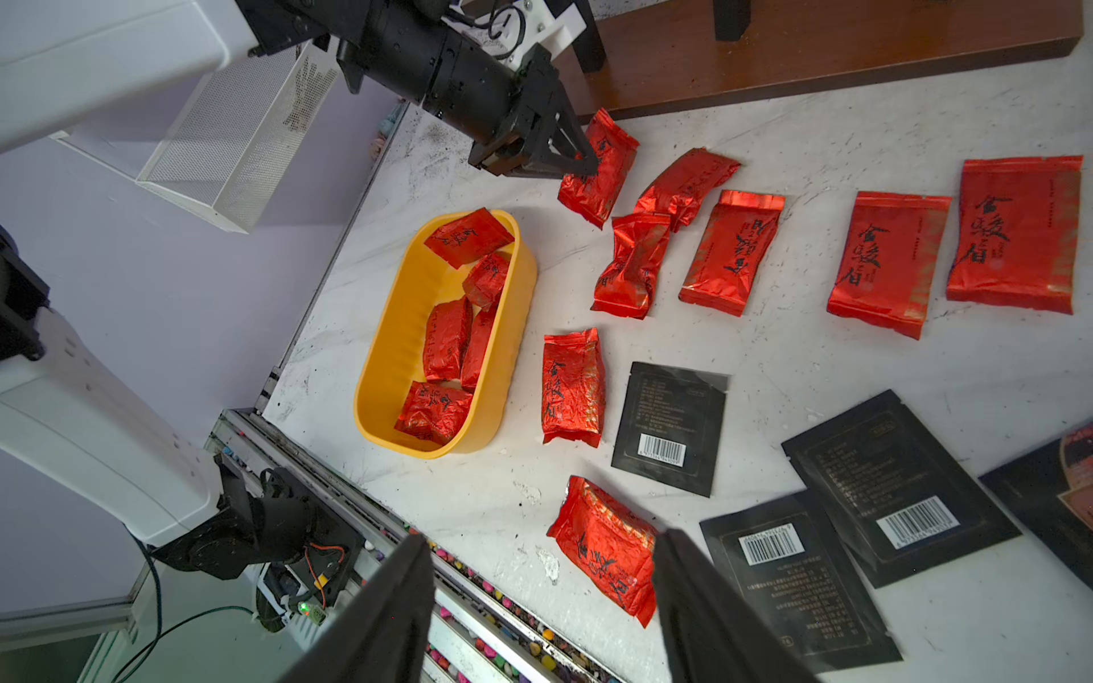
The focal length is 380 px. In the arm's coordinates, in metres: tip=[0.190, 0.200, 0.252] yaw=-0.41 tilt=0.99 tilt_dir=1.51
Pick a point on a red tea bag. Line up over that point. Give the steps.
Red tea bag: at (897, 223)
Going straight down, the gripper lands at: (687, 538)
Gap right in the picture ≈ 0.178 m
Gap up in the picture ≈ 0.196 m
Picture right, in the arm's axes = (cos(yaw), sin(yaw)) = (cos(-0.41), sin(-0.41)) = (0.917, -0.399)
Picture up, in the arm's axes = (-sin(yaw), cos(yaw)) = (0.399, 0.917)
Move = gap right * picture right + gap up * picture up = 0.178 * (0.917, -0.399) + 0.196 * (0.399, 0.917) = (0.241, 0.109) m
New position = tip + move = (0.190, 0.200) + (0.241, 0.109) = (0.431, 0.309) m
Length of the move = sqrt(0.241^2 + 0.109^2) = 0.265 m
Lined up before moving (within 0.02 m)? 0.265 >= 0.02, so no
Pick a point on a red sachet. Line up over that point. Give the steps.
Red sachet: at (605, 539)
Going straight down, the gripper lands at: (687, 538)
Gap right in the picture ≈ -0.055 m
Gap up in the picture ≈ -0.001 m
Picture right, in the arm's axes = (cos(yaw), sin(yaw)) = (cos(-0.41), sin(-0.41)) = (0.917, -0.399)
Picture up, in the arm's axes = (-sin(yaw), cos(yaw)) = (0.399, 0.917)
Move = gap right * picture right + gap up * picture up = -0.055 * (0.917, -0.399) + (-0.001) * (0.399, 0.917) = (-0.051, 0.021) m
New position = tip + move = (0.190, 0.200) + (-0.051, 0.021) = (0.139, 0.221) m
Length of the move = sqrt((-0.051)^2 + 0.021^2) = 0.055 m
Lined up before moving (within 0.02 m)? 0.055 >= 0.02, so no
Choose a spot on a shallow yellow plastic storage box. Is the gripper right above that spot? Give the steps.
Shallow yellow plastic storage box: at (427, 280)
Going straight down, the gripper lands at: (687, 538)
Gap right in the picture ≈ -0.265 m
Gap up in the picture ≈ 0.263 m
Picture right, in the arm's axes = (cos(yaw), sin(yaw)) = (cos(-0.41), sin(-0.41)) = (0.917, -0.399)
Picture up, in the arm's axes = (-sin(yaw), cos(yaw)) = (0.399, 0.917)
Move = gap right * picture right + gap up * picture up = -0.265 * (0.917, -0.399) + 0.263 * (0.399, 0.917) = (-0.138, 0.347) m
New position = tip + move = (0.190, 0.200) + (-0.138, 0.347) = (0.052, 0.547) m
Length of the move = sqrt((-0.138)^2 + 0.347^2) = 0.373 m
Lined up (within 0.02 m)? 0.373 >= 0.02, so no
